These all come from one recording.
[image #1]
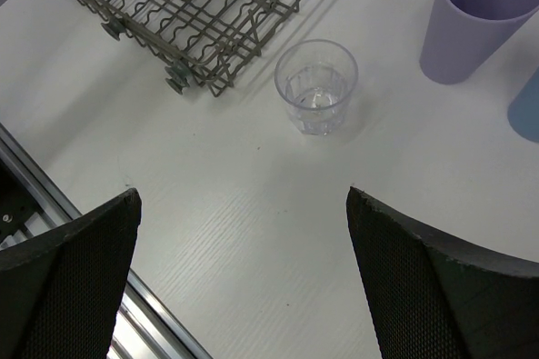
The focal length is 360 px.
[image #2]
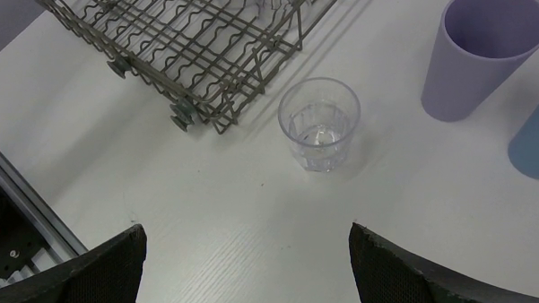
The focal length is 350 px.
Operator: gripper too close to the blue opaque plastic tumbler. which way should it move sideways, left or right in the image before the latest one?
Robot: left
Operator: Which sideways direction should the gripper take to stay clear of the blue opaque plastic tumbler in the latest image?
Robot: left
